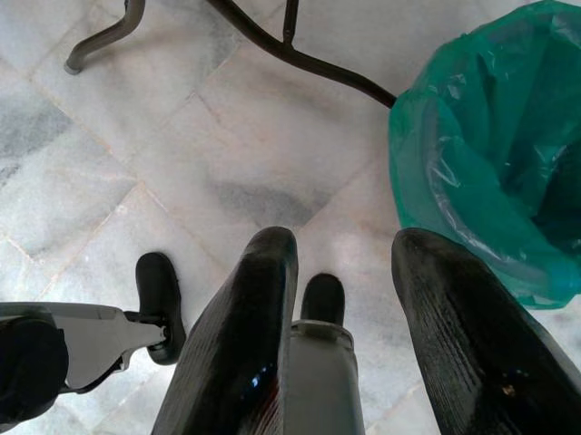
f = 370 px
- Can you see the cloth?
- no
- I want to know how far the point at (466, 278) is from the camera. Use a full sentence.
- The scene depth at the point at (466, 278) is 6.7 cm.
- Could you check which is nearer to the camera, the point at (493, 84) or the point at (439, 14)? Use a full sentence.
- Checking the point at (493, 84) against the point at (439, 14), the one with less depth is the point at (493, 84).
- Where in the image can you see a green-lined bin?
- (499, 153)
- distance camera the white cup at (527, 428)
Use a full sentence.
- I'd need a view that shows the white cup, and this one doesn't.
